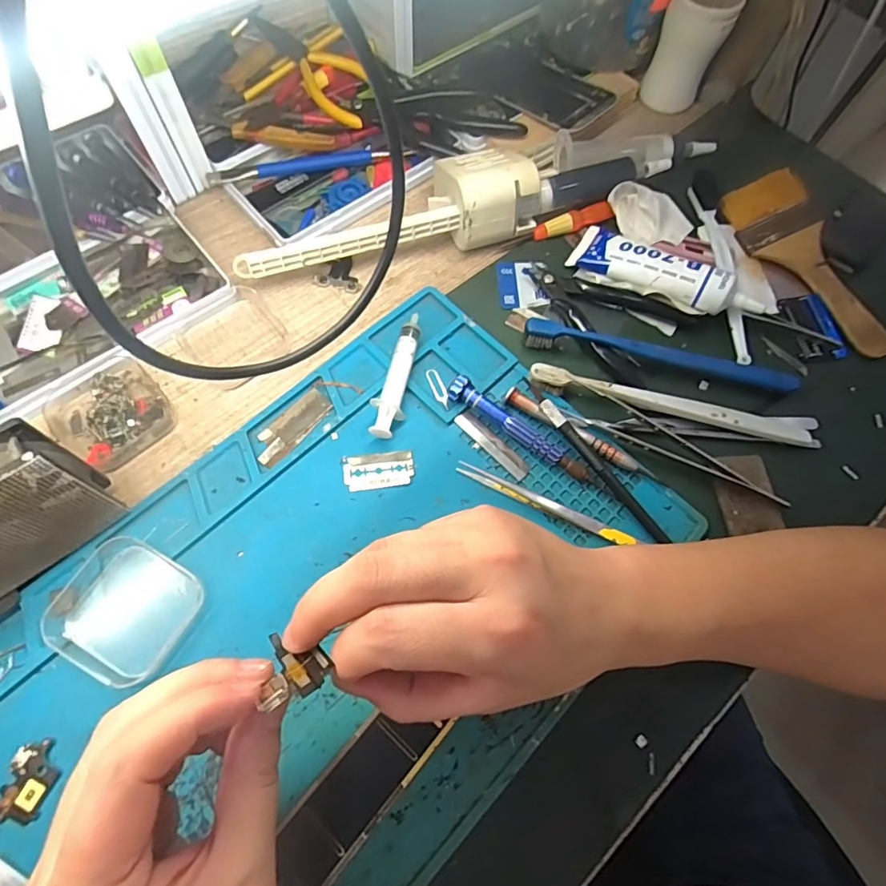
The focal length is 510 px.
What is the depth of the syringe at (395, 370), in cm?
33.5
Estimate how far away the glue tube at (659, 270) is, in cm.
36.8
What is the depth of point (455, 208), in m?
0.356
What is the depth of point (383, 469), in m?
0.314
